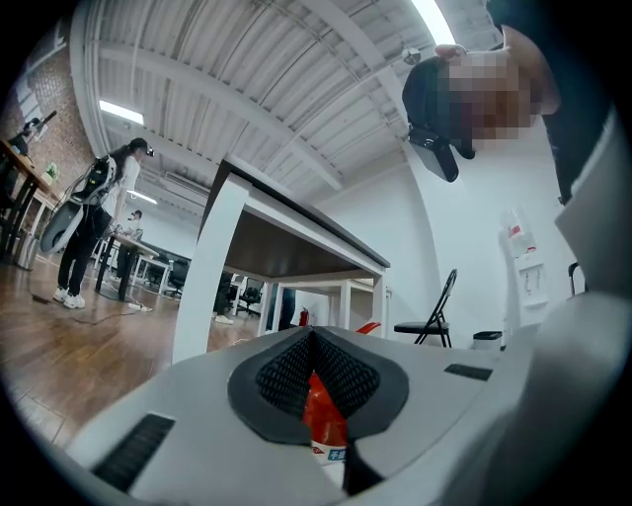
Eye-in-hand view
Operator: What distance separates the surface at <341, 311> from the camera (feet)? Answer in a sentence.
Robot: The camera sees the surface at <341, 311> at a depth of 3.4 feet.
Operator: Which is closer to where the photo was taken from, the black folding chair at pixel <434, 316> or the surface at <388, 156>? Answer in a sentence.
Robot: Measured from the camera, the closer of the black folding chair at pixel <434, 316> and the surface at <388, 156> is the black folding chair at pixel <434, 316>.
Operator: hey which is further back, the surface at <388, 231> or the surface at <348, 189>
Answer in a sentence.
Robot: Depth comparison of the surface at <388, 231> and the surface at <348, 189>: the farther is the surface at <348, 189>.
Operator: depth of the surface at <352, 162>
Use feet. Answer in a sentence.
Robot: Seen from the camera, the surface at <352, 162> lies at a depth of 8.8 feet.
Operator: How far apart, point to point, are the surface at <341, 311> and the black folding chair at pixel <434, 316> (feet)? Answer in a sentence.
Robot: The Euclidean distance from the surface at <341, 311> to the black folding chair at pixel <434, 316> measures 2.2 feet.
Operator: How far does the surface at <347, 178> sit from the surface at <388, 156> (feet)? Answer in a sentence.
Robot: The actual distance between the surface at <388, 156> and the surface at <347, 178> is close to 3.1 feet.
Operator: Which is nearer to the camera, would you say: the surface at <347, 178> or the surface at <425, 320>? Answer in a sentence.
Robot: Weighing the surface at <347, 178> against the surface at <425, 320> for camera distance, the nearer is the surface at <425, 320>.
